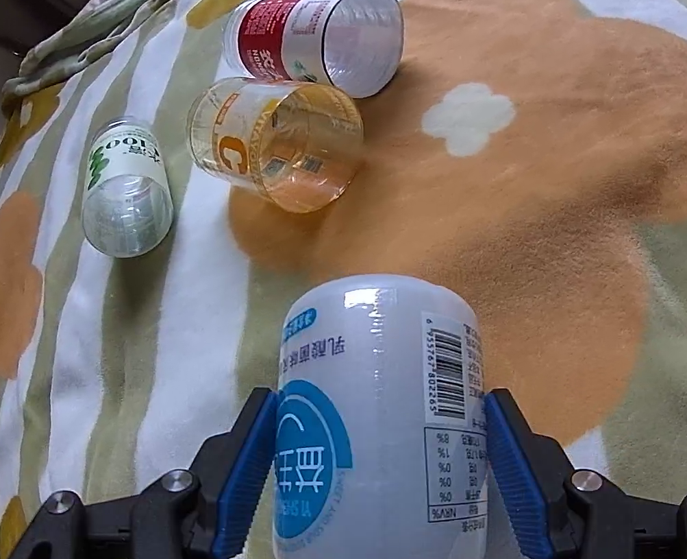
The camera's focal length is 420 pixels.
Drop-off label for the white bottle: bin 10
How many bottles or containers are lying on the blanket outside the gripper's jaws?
Three
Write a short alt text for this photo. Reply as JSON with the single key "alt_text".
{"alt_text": "A gripper holding a white bottle with a blue round label above a patterned blanket, with clear and yellowish containers lying nearby."}
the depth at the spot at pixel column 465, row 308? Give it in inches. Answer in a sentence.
The spot at pixel column 465, row 308 is at a depth of 4.4in.
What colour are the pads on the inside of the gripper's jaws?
Blue
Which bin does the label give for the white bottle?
Bin 10
